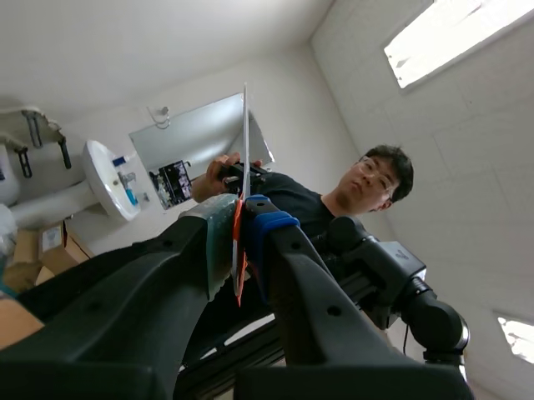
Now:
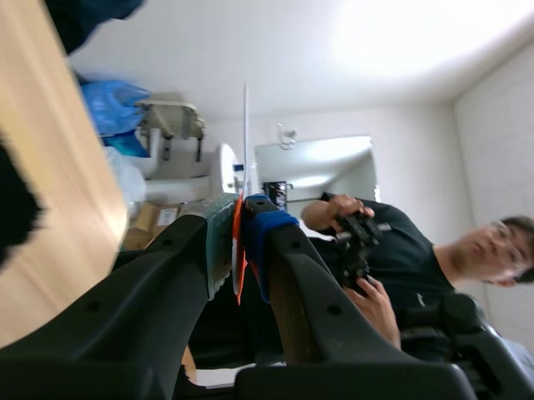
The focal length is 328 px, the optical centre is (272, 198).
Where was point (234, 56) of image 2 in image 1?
[61, 38]
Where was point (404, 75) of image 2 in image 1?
[254, 24]
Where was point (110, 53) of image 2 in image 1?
out of view
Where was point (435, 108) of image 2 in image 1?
[295, 51]
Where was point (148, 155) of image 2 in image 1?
[3, 177]
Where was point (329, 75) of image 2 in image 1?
[179, 39]
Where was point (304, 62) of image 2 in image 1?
[147, 30]
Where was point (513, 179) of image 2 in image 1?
[374, 100]
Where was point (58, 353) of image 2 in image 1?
on the gripper
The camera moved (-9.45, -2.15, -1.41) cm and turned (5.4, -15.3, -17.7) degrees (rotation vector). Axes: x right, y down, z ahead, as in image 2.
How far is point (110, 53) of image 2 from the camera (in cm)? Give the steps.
In image 1: out of view, so can't triangulate
Depth by eye ≈ 152.8 cm
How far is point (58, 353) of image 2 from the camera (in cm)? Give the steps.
In image 1: it moves with the camera, so can't triangulate
Depth by eye ≈ 5.1 cm
